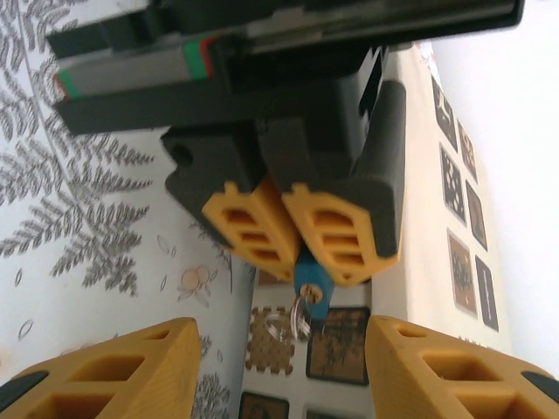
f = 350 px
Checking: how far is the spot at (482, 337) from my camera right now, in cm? 18.5 cm
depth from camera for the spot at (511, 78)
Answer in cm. 51.9 cm
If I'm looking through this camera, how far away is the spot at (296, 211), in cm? 8.5 cm
